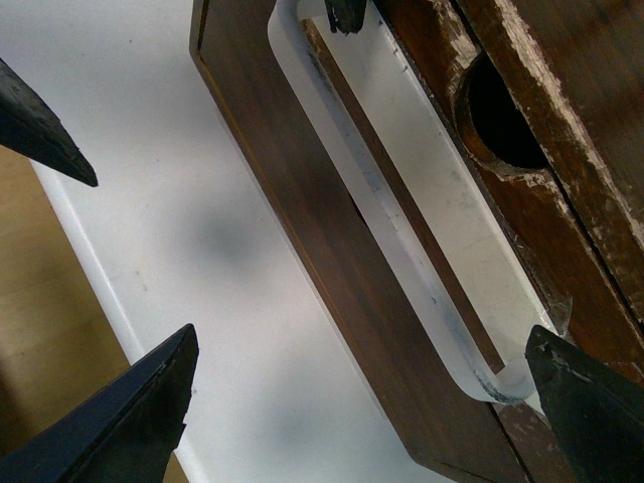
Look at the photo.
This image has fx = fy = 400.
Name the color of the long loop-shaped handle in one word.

White

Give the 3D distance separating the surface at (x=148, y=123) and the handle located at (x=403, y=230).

230 mm

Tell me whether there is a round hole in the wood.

Yes, there is a round hole in the dark wood.

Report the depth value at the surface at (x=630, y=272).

113 mm or so.

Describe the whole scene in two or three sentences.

A tilted close-up shows dark brown wooden panels with worn, scratched edges, next to a smooth white surface. A long, pale handle-like loop runs along the wood, and there is a round dark hole near it. Dark gripper parts show at the edges of the view, and a light brown surface is visible at the lower left.

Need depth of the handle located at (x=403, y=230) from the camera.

It's roughly 134 mm from the lens.

